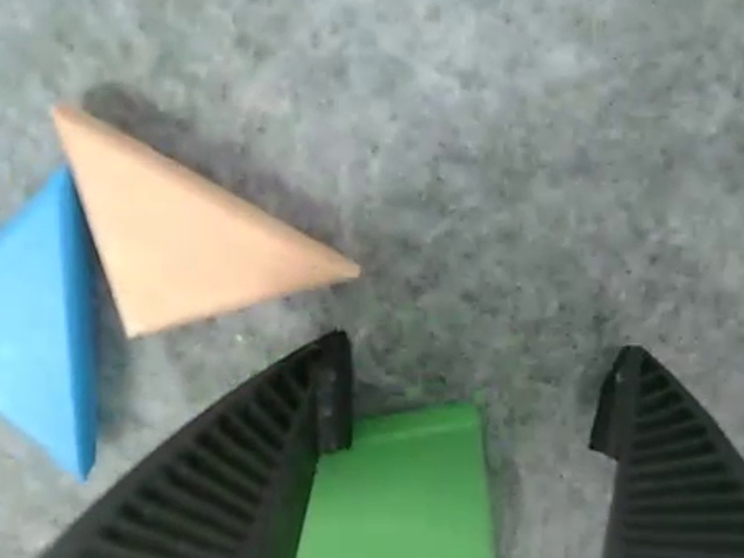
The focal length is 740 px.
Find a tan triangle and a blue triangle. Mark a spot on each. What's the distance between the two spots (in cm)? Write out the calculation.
Tan triangle: at (184, 237), depth ≈ 10.5 cm
Blue triangle: at (12, 325), depth ≈ 10.7 cm
Difference in the image plane ≈ 2.8 cm
Depth difference = 10.7 - 10.5 = 0.2 cm
Distance = √(difference in the image plane² + depth difference²) = √(2.8² + 0.2²) = 2.8 cm
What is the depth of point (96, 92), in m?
0.109
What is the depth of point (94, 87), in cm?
10.9
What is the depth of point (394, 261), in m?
0.117
